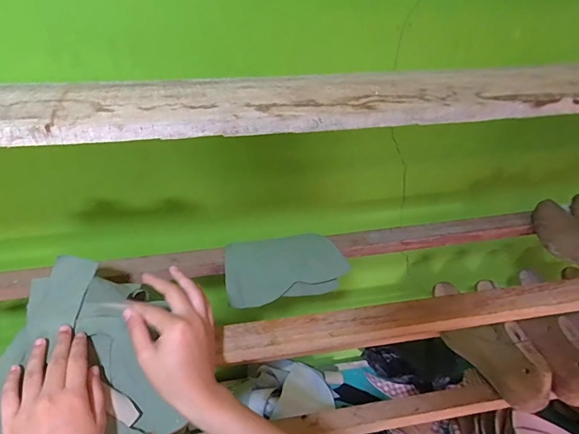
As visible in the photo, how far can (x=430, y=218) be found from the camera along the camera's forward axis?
0.891 metres

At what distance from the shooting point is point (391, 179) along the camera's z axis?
0.801m

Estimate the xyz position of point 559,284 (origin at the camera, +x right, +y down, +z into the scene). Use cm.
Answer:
(35.4, 9.1, 58.9)

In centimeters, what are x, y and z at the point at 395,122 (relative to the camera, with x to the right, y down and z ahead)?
(9.0, -8.1, 38.0)

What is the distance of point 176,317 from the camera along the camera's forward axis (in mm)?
383

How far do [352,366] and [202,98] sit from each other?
0.817 m

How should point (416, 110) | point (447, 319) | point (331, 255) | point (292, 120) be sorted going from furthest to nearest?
point (331, 255)
point (447, 319)
point (416, 110)
point (292, 120)

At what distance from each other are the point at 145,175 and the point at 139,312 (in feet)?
1.144

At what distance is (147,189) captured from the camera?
0.693 meters

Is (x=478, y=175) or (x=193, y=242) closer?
(x=193, y=242)

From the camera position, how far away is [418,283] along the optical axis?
37.21 inches

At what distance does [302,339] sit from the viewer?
476 millimetres

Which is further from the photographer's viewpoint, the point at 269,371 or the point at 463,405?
the point at 269,371

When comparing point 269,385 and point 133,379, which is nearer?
point 133,379

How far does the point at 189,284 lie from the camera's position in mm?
421

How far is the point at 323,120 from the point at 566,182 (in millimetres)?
830

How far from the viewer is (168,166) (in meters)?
0.685

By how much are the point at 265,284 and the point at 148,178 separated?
0.280 m

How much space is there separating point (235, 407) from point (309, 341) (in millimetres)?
132

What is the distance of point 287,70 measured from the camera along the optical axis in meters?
0.695

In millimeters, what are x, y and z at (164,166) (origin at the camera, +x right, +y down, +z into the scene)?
(-210, -84, 683)

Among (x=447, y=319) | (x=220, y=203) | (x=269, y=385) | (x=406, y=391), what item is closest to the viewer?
(x=447, y=319)

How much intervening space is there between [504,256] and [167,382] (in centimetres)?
91.5
